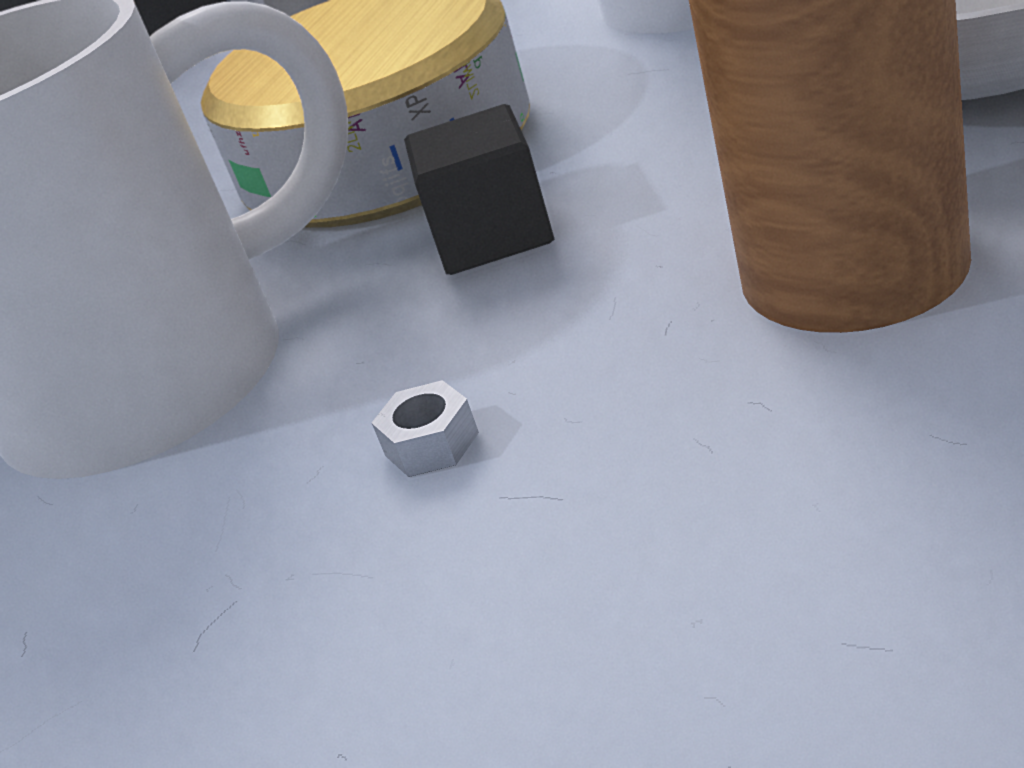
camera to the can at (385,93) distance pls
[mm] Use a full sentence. Looking through the camera, the can at (385,93) is about 300 mm away.
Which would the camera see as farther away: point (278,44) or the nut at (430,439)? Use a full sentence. In this photo, of point (278,44) and the nut at (430,439), the more distant one is point (278,44).
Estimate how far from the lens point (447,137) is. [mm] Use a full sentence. Along the camera's viewing axis, point (447,137) is 285 mm out.
